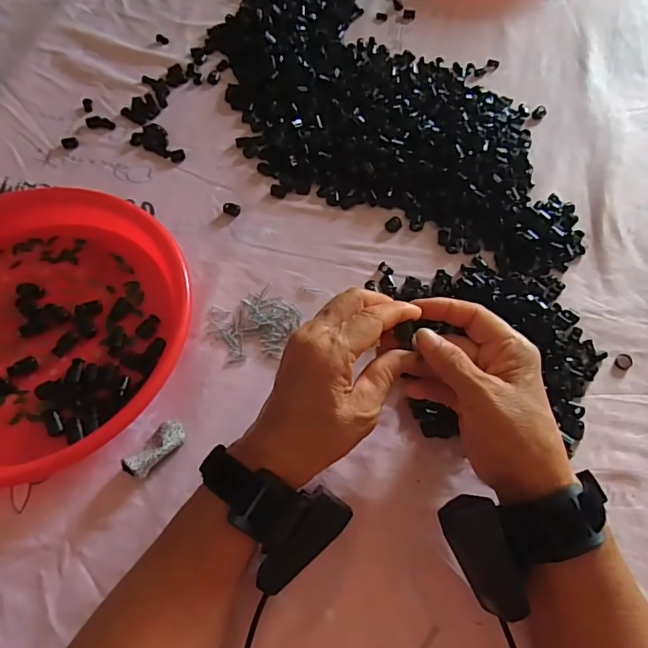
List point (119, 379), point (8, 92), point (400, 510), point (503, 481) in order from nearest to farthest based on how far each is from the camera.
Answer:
point (503, 481), point (400, 510), point (119, 379), point (8, 92)

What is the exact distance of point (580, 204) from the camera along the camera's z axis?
46.4cm

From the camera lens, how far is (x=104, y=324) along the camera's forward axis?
0.413 meters

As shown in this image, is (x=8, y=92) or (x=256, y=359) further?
(x=8, y=92)

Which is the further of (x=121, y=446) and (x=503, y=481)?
(x=121, y=446)

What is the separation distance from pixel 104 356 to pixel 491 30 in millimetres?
582

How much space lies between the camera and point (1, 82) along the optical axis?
540 mm

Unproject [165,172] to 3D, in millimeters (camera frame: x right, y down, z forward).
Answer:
(-158, -152, 497)

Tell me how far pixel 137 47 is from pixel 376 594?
0.613 metres

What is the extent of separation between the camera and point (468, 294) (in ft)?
1.344

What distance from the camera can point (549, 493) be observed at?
28.1cm

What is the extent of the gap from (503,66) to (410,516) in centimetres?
51.6

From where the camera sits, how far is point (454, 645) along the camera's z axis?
0.309m

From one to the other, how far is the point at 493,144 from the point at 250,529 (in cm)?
40.6

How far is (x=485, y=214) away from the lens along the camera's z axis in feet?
1.470

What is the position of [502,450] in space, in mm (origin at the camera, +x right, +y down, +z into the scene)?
(110, 78, 291)

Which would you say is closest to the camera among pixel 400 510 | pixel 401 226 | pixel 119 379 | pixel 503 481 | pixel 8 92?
pixel 503 481

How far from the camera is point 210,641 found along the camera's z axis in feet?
0.952

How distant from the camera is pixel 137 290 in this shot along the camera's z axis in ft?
1.414

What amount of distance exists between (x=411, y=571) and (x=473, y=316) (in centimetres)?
18.2

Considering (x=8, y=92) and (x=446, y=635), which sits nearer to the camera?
(x=446, y=635)

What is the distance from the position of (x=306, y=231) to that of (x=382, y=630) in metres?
0.330

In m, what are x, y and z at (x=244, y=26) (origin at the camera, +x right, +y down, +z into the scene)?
(-0.093, -0.350, 0.578)
